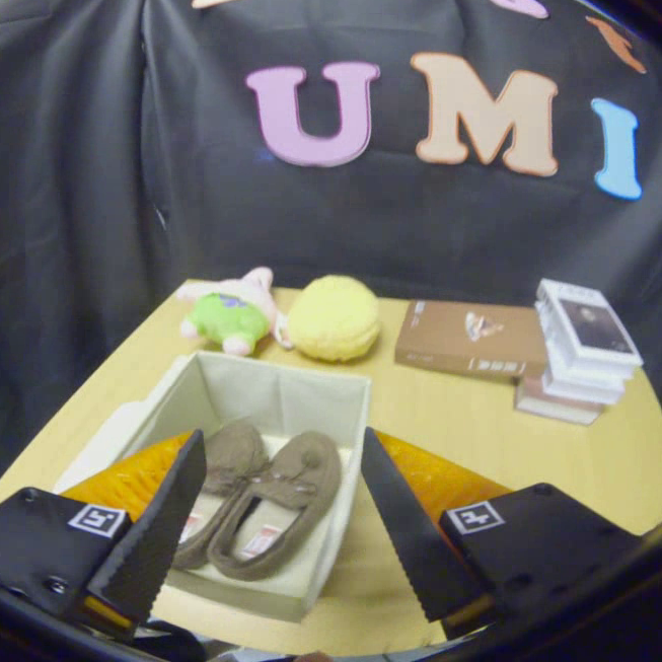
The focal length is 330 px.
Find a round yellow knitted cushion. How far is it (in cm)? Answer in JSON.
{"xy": [337, 305], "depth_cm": 55.6}
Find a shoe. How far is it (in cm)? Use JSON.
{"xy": [282, 503], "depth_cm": 31.5}
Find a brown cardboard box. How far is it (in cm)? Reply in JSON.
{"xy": [467, 339], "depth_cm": 52.3}
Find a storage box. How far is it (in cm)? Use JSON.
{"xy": [215, 389], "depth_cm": 38.3}
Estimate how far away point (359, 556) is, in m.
0.279
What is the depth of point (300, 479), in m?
0.334
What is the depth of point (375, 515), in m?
0.327
